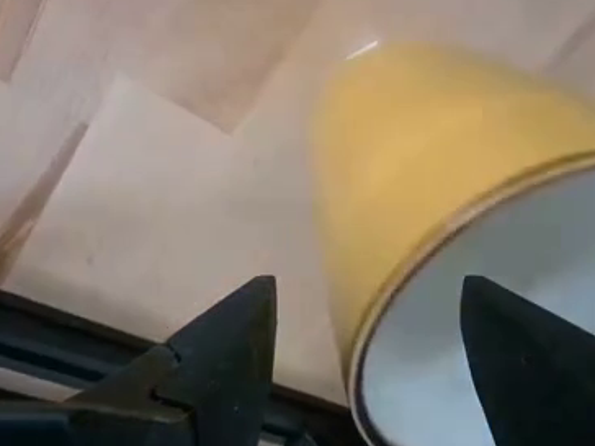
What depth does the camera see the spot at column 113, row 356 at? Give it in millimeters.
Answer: About 235 millimeters.
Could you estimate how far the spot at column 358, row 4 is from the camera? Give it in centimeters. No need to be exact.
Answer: About 18 centimeters.
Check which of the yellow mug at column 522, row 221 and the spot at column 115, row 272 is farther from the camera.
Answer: The spot at column 115, row 272.
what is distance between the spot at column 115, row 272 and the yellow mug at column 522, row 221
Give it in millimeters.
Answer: About 175 millimeters.
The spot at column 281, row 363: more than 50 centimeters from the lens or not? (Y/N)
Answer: N.
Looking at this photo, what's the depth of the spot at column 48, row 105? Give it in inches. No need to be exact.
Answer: About 7 inches.
